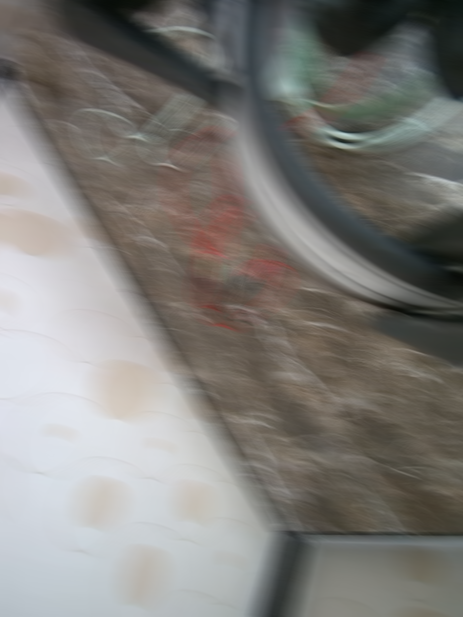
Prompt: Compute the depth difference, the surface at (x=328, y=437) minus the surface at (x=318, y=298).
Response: approx. 0.058 metres

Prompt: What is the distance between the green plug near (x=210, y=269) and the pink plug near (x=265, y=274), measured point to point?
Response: approx. 0.091 metres

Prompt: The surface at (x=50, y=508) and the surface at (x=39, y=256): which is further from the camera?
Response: the surface at (x=39, y=256)

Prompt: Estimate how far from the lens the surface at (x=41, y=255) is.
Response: approx. 0.473 metres

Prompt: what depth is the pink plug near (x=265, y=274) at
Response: approx. 0.398 metres

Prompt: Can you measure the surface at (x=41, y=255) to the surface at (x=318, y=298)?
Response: approx. 0.465 metres

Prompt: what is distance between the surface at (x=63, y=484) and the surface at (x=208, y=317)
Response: approx. 0.300 metres

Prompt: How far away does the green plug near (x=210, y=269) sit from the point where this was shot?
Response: approx. 0.435 metres

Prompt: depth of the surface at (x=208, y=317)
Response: approx. 0.470 metres

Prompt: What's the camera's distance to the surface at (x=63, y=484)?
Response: approx. 0.366 metres

